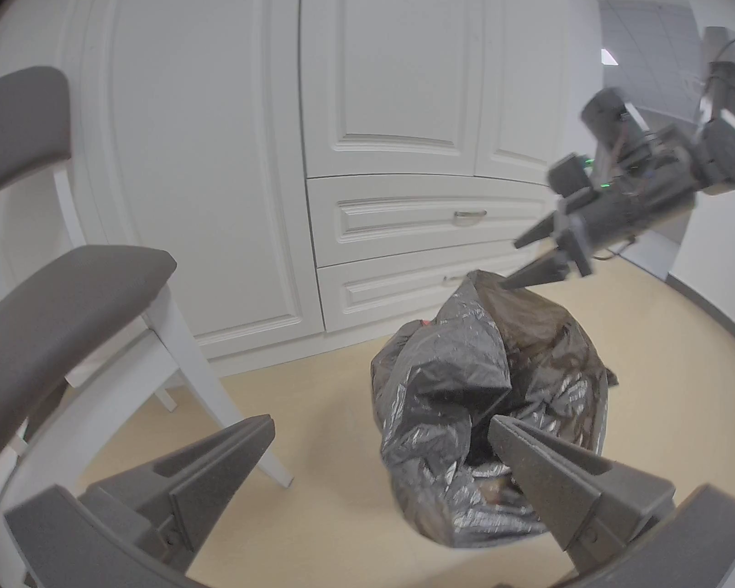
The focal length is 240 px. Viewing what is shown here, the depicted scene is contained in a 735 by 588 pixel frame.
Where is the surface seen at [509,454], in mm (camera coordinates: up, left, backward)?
(-61, -54, -70)

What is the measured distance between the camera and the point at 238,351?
52.6 centimetres

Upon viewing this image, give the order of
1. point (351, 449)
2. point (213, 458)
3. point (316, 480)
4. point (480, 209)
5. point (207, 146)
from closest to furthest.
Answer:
point (213, 458) < point (207, 146) < point (316, 480) < point (351, 449) < point (480, 209)

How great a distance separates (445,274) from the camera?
0.644 meters

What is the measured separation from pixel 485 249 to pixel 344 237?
1.417ft

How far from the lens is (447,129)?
43.4 centimetres

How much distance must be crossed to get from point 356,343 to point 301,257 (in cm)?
30.7

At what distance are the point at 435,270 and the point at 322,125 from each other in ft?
1.431

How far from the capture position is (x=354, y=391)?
1.775ft

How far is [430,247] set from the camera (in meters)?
0.575

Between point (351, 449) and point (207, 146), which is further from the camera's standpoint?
point (351, 449)

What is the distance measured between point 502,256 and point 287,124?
69.6cm

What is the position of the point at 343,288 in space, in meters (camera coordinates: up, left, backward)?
(0.012, 0.057, -0.548)

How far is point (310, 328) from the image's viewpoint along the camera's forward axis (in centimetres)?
57.2

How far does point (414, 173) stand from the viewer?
46.4cm

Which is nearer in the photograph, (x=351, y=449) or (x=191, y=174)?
(x=191, y=174)

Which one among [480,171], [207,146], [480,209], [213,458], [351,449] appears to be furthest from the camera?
[480,209]

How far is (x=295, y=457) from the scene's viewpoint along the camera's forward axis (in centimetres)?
40.1

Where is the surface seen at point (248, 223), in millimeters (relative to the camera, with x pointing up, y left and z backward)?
(130, 219, -401)

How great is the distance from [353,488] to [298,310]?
0.388 metres

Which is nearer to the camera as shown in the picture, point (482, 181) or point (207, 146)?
point (207, 146)

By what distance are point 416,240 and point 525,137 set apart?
44.5cm

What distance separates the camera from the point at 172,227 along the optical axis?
34.8cm
